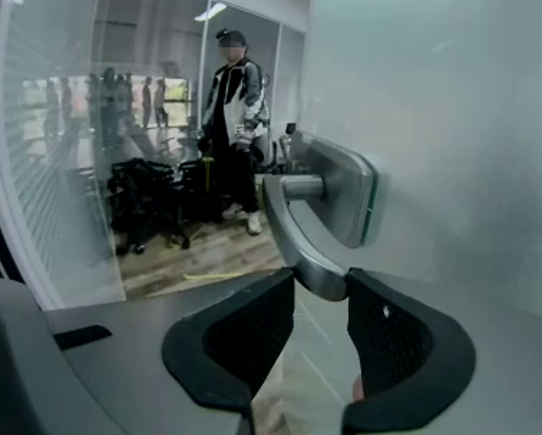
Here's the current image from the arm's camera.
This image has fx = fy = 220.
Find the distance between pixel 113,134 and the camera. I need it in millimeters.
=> Approximately 1921mm.
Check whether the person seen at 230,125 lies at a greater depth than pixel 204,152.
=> nope
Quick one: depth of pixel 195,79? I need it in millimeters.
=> Close to 2157mm.
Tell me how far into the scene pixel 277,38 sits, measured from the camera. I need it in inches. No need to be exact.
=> Looks like 94in.
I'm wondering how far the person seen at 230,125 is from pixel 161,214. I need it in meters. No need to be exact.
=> That's roughly 0.76m.
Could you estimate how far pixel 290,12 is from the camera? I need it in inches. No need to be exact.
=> Its depth is about 87in.
